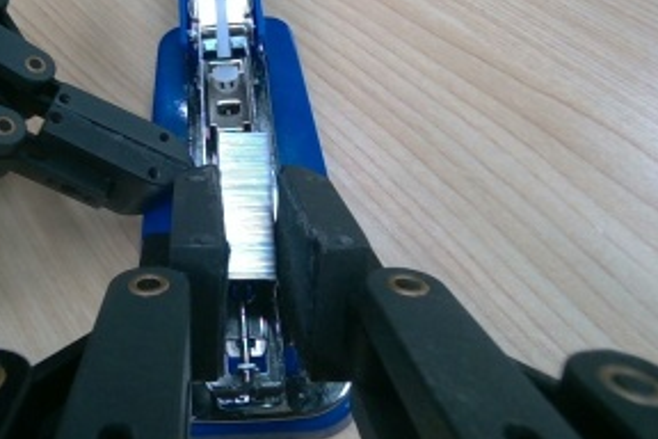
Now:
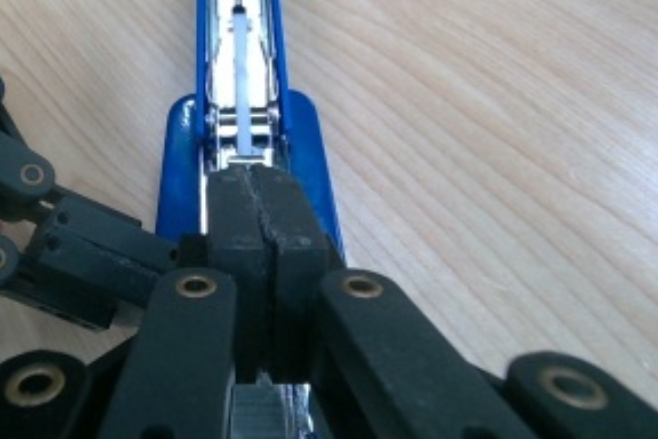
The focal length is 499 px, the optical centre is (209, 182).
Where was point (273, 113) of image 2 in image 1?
[248, 23]
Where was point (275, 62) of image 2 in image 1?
out of view
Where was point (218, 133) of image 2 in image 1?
[200, 44]
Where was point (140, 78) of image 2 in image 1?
[132, 22]
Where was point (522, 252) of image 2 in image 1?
[486, 143]
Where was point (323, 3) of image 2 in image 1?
out of view
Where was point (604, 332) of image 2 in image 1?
[562, 204]
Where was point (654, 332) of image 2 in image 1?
[607, 201]
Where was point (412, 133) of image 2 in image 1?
[382, 51]
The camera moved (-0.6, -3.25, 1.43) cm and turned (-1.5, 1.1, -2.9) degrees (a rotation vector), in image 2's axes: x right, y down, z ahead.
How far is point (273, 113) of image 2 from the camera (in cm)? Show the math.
Same point in image 1: (248, 23)
Lens distortion: small
Without the rotation = (248, 23) rotated by (1.5, -1.1, 2.9) degrees = (247, 11)
Parallax in y = 11 − 113 = -102 px
Pixels from centre = 11 − 182 = -171 px
Depth = (focal length × move down − pixels from centre × move ahead) ÷ parallax = (499 × (-3.25) − (-171) × 1.43) ÷ (-102) = (-1621.75 − (-244.53)) ÷ (-102) = -1377.22 ÷ (-102) = 13.5 cm
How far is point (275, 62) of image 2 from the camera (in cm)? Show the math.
Same point in image 1: out of view, so can't triangulate
Depth by eye ≈ 14.0 cm
